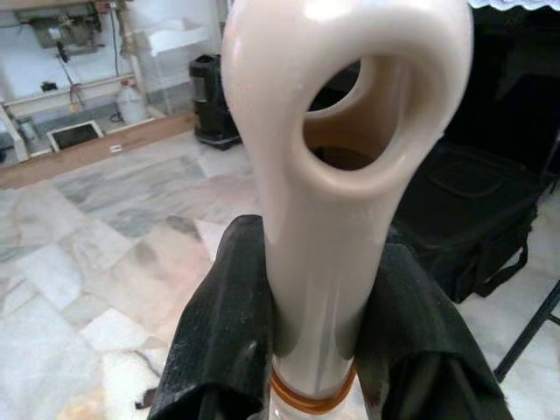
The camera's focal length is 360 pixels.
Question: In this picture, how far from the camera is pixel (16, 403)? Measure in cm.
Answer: Approximately 85.3 centimetres.

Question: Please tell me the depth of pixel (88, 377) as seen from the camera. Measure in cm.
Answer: Approximately 88.4 centimetres.

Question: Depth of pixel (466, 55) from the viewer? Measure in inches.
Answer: Approximately 2.7 inches.

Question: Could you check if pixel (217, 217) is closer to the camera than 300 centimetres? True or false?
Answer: True.

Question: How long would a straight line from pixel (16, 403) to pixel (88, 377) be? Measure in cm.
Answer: Approximately 16.2 centimetres.

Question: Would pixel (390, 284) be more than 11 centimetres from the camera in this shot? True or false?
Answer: False.

